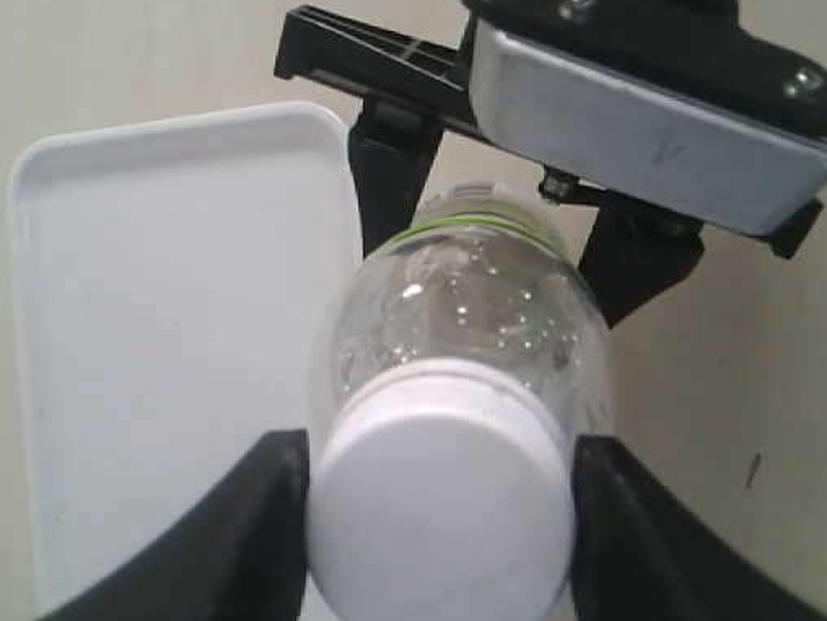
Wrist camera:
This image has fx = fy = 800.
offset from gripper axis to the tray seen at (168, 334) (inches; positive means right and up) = -5.4, -3.7
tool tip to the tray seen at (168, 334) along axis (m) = 0.266
